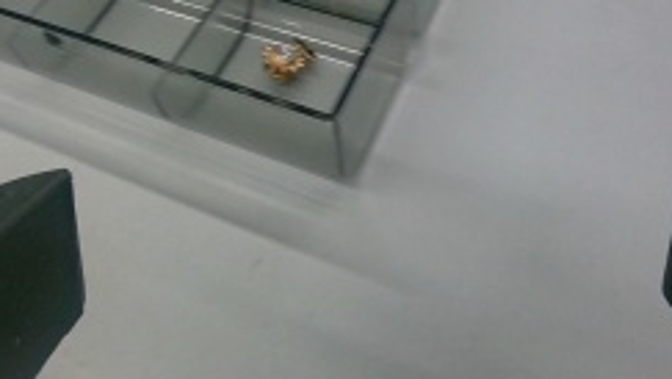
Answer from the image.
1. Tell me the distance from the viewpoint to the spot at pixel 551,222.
About 6.9 in
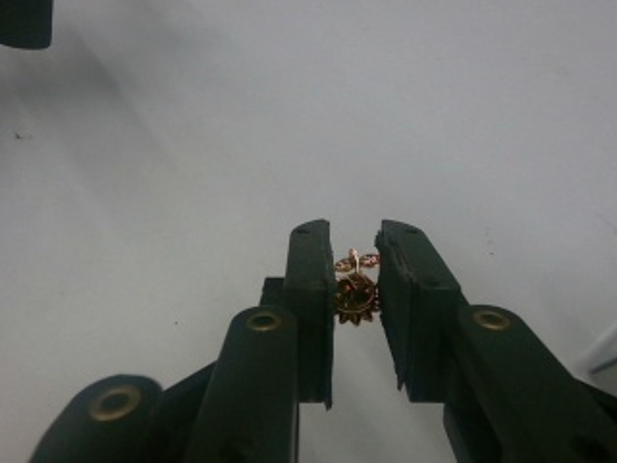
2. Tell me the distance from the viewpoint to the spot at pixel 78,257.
About 6.9 in
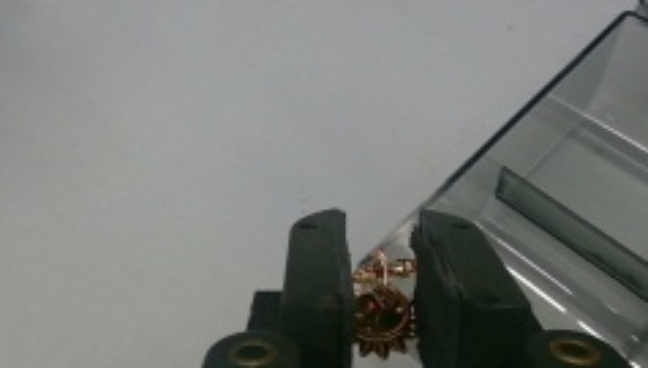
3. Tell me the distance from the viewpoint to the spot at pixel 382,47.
About 9.9 in
